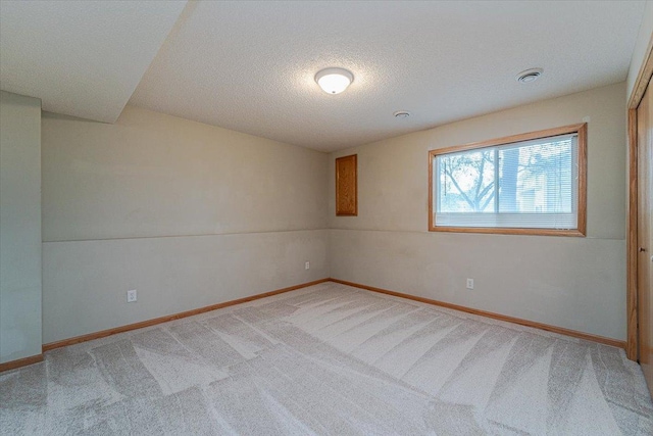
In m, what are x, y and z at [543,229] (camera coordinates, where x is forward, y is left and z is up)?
(2.98, -2.31, -0.12)

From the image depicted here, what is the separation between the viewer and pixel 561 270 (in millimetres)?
2820

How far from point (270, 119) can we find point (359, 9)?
2073 millimetres

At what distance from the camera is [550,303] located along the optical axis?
2.88m

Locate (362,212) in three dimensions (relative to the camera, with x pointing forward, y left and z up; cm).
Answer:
(475, -62, 9)

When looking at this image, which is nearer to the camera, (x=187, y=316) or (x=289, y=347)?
(x=289, y=347)

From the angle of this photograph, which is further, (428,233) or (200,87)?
(428,233)

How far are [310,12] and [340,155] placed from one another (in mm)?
3466

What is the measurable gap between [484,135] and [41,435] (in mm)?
4490

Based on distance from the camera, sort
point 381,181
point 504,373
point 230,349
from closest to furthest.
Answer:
1. point 504,373
2. point 230,349
3. point 381,181

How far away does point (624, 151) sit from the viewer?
2504 millimetres

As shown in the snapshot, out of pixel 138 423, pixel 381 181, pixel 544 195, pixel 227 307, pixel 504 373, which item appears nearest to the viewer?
pixel 138 423

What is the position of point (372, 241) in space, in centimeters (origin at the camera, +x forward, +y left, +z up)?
(454, -76, -38)

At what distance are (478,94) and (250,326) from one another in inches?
133

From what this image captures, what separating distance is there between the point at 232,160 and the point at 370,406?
11.0ft

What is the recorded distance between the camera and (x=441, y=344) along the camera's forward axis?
2.60 metres

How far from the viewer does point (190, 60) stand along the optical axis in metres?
2.16

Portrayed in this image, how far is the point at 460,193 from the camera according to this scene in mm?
3682

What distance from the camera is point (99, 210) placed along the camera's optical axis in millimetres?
2861

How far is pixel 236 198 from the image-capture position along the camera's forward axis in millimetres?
3961

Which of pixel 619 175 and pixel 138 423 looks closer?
pixel 138 423

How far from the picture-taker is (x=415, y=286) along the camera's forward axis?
13.1ft

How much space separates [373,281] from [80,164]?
3.97 metres
